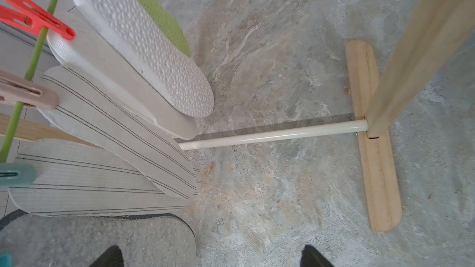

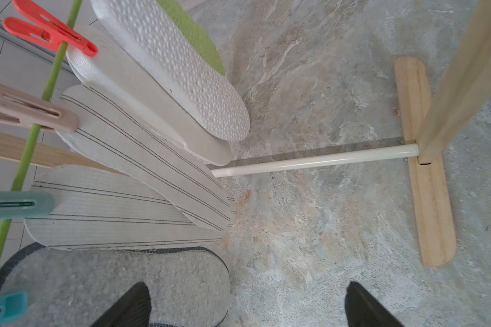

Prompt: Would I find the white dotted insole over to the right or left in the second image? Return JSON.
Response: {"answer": "left"}

